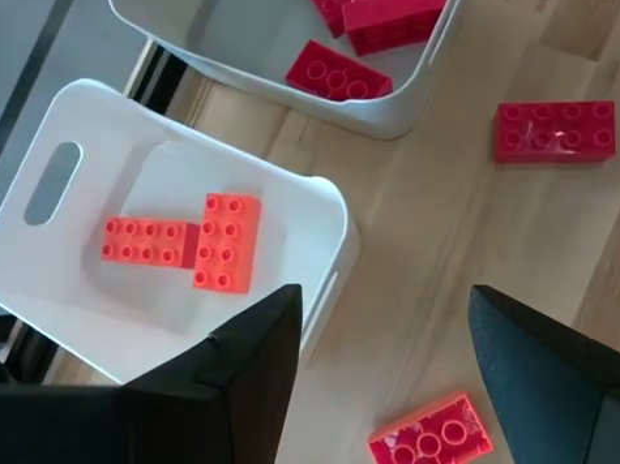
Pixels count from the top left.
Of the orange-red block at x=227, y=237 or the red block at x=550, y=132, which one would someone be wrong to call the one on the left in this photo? The red block
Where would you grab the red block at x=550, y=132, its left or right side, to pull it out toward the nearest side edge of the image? Right
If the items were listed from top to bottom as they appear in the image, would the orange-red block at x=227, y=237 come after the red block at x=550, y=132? Yes
